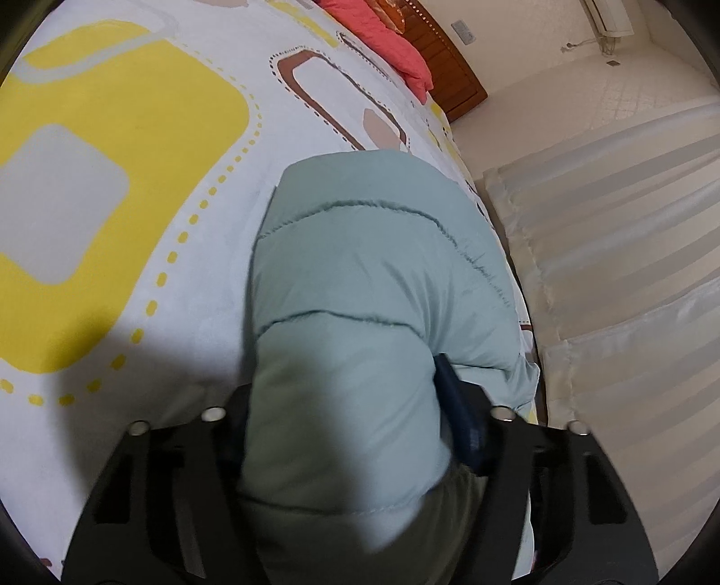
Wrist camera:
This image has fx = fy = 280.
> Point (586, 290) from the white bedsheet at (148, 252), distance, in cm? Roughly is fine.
Estimated: 91 cm.
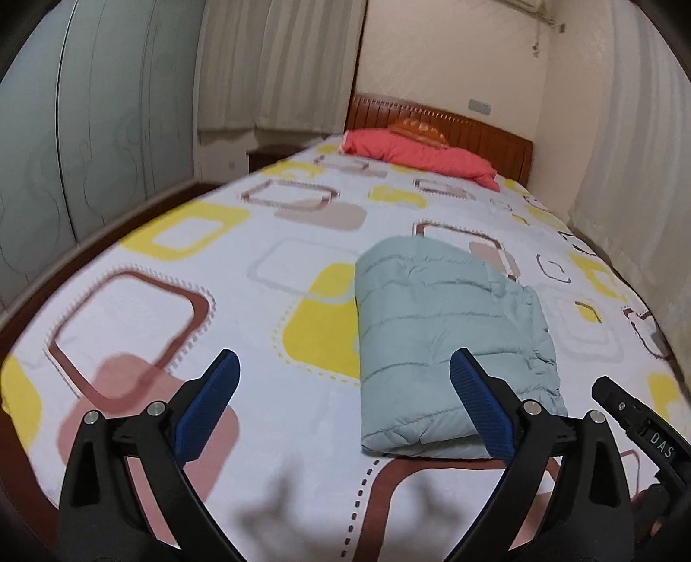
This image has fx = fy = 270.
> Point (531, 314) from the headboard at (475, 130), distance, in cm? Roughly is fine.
Estimated: 171 cm.
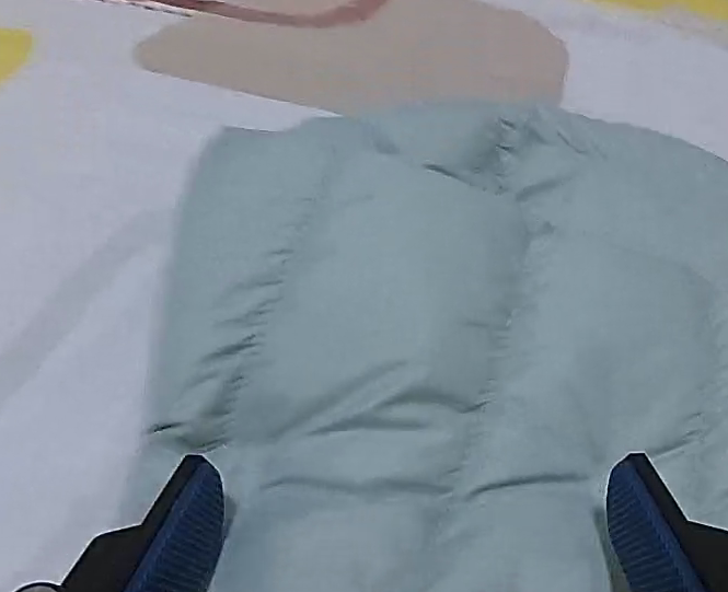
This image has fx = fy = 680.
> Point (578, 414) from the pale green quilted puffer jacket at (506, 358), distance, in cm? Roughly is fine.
Estimated: 2 cm.
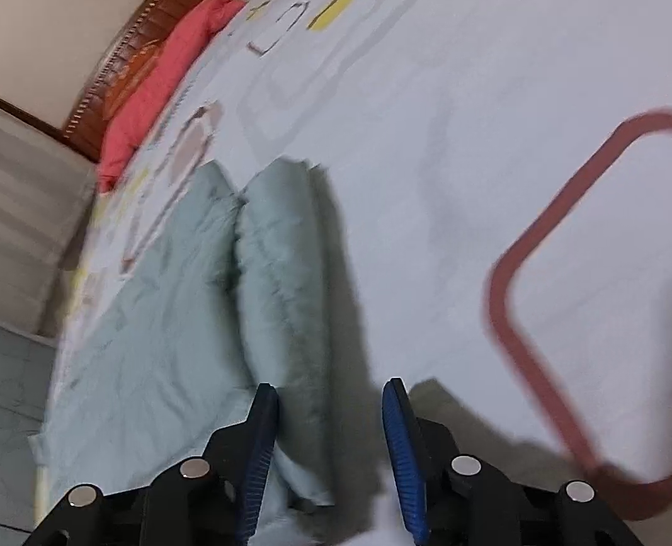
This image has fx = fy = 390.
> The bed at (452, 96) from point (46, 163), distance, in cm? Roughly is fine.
Estimated: 207 cm.
